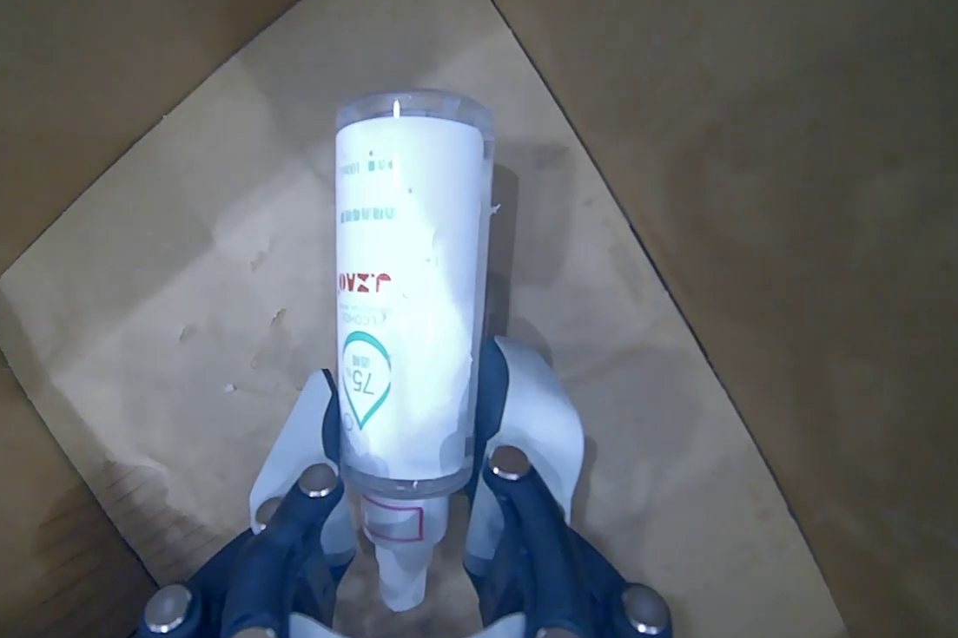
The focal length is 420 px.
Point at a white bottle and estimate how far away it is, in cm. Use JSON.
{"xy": [413, 154], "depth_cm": 8.7}
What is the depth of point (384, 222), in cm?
9.1
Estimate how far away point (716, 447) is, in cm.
13.0
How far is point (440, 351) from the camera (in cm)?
9.9
